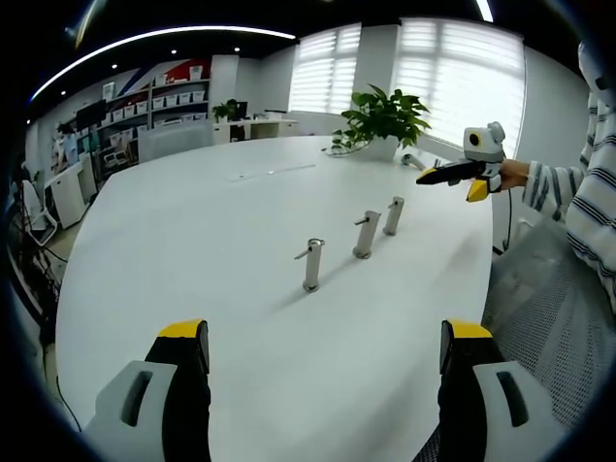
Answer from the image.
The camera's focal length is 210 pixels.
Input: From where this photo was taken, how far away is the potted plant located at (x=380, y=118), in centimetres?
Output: 75.5
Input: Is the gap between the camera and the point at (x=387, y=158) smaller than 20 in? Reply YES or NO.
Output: NO
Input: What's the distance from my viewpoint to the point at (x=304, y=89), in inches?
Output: 132.3
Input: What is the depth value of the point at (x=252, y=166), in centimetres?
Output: 60.7
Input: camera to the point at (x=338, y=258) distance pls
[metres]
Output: 0.276
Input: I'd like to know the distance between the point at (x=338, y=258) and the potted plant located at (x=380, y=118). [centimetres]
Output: 75.8
